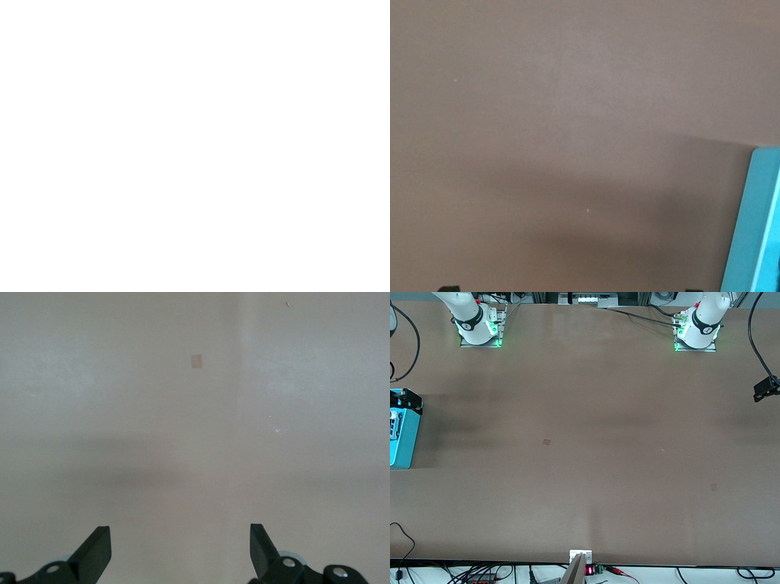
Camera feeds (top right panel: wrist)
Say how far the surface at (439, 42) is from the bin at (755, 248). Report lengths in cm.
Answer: 45.5
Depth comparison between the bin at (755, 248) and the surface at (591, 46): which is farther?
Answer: surface at (591, 46)
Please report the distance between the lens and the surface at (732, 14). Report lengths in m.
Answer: 0.476
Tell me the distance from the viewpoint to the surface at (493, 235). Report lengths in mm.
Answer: 503
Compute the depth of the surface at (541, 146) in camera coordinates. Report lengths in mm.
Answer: 494
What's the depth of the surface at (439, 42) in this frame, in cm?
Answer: 49.0
